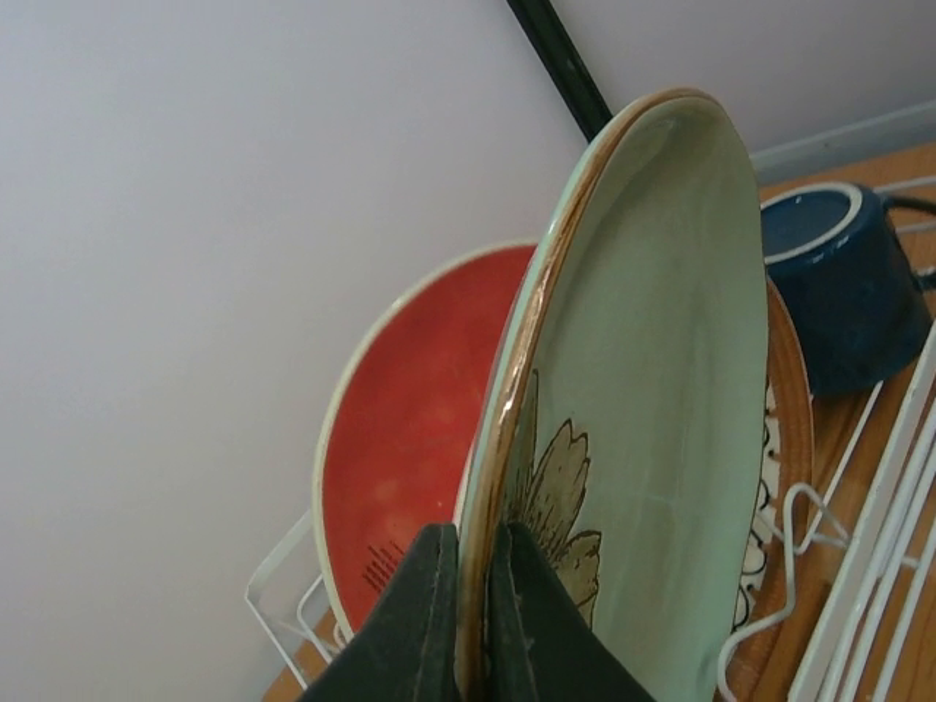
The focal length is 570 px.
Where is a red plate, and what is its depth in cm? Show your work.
Position in the image: (401, 423)
Endpoints: (342, 627), (449, 268)
Apparent size = sqrt((449 - 342)**2 + (627 - 268)**2) = 375 px
Real size ~ 13.9 cm
Distance = focal length * real size / apparent size = 570 * 13.9 / 375 = 21.1 cm
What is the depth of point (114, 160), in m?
0.416
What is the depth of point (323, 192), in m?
0.510
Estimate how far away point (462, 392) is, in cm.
24.5
